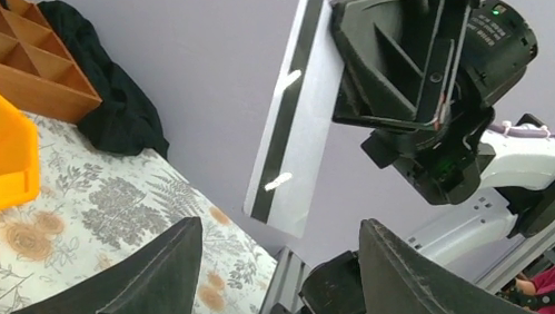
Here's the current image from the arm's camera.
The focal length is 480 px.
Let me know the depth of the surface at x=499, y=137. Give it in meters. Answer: 0.442 meters
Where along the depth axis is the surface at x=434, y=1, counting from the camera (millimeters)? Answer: 254 millimeters
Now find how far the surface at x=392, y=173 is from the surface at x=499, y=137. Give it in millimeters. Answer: 396 millimeters
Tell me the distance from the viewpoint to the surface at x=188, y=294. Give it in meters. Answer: 0.132 meters
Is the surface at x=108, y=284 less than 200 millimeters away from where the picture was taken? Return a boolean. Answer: True
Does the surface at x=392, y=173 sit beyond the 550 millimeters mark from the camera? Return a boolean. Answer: True
